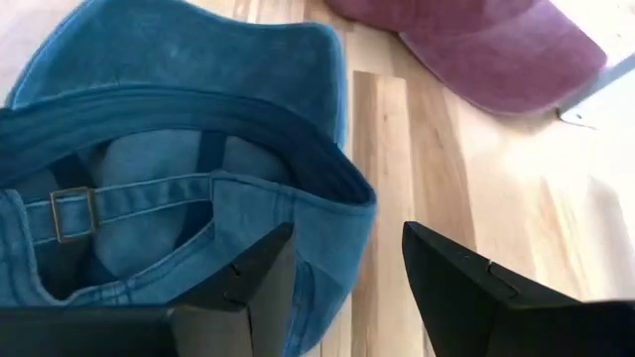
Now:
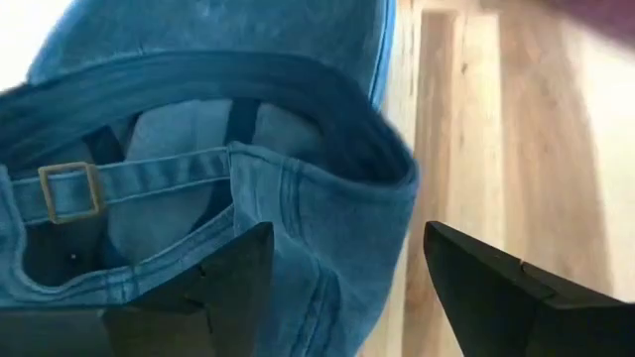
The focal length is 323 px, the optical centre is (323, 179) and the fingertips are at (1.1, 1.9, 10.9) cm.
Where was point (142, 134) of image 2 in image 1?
[118, 159]
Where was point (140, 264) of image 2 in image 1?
[132, 278]
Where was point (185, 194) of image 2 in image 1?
[162, 214]
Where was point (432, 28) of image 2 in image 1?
[361, 85]
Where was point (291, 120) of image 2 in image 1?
[257, 152]
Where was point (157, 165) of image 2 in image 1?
[142, 188]
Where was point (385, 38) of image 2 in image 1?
[341, 97]
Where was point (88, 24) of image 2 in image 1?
[67, 56]
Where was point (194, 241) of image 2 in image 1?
[181, 255]
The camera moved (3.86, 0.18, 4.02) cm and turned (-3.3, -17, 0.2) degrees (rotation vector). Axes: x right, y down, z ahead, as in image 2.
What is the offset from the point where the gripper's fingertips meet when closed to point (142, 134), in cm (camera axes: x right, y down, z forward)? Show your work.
In image 1: (118, 159)
Lens distortion: small
With the camera's turn undone = (118, 159) rotated by (3.3, 17, -0.2) degrees = (233, 144)
Parallax in x = 233 - 142 = 91 px
Pixels from centre = 233 - 323 = -90 px
Depth = (focal length * move right - pixels from centre * move ahead) / parallax = (323 * 3.86 - (-90) * 4.02) / 91 = (1246.78 - (-361.8)) / 91 = 1608.58 / 91 = 17.7 cm
Right of the camera = (x - centre x) * depth / focal length = (142 - 323) * 17.7 / 323 = -9.9 cm
Down from the camera = (y - centre y) * depth / focal length = (134 - 179) * 17.7 / 323 = -2.5 cm
From the fingertips = (right, down, depth) - fingertips = (-9.9, -2.5, 17.7) - (1.1, 1.9, 10.9) = (-11.0, -4.4, 6.8) cm
Is that point where the fingertips would close? no
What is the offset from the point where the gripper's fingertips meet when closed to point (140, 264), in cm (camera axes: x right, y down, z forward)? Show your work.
In image 1: (132, 278)
Lens distortion: small
With the camera's turn undone = (132, 278) rotated by (3.3, 17, -0.2) degrees = (247, 248)
Parallax in x = 247 - 140 = 107 px
Pixels from centre = 247 - 323 = -76 px
Depth = (focal length * move right - pixels from centre * move ahead) / parallax = (323 * 3.86 - (-76) * 4.02) / 107 = (1246.78 - (-305.52)) / 107 = 1552.3 / 107 = 14.5 cm
Right of the camera = (x - centre x) * depth / focal length = (140 - 323) * 14.5 / 323 = -8.2 cm
Down from the camera = (y - centre y) * depth / focal length = (264 - 179) * 14.5 / 323 = 3.8 cm
From the fingertips = (right, down, depth) - fingertips = (-8.2, 3.8, 14.5) - (1.1, 1.9, 10.9) = (-9.3, 1.9, 3.6) cm
Is that point where the fingertips would close? no
